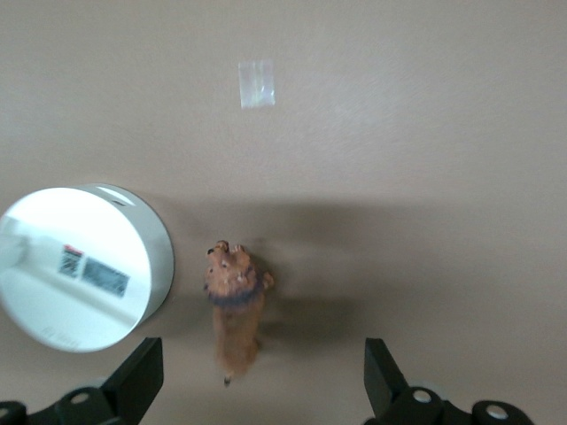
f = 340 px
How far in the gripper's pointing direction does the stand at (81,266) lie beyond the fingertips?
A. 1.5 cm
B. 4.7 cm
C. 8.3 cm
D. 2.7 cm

C. 8.3 cm

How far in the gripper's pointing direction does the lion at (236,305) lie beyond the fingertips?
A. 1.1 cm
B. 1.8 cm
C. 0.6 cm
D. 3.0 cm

D. 3.0 cm

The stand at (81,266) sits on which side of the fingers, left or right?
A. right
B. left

B. left

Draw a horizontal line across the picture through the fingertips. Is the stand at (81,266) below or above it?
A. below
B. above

B. above

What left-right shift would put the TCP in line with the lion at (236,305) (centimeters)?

left: 1.8 cm

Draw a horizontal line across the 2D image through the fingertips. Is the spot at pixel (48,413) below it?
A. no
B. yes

B. yes

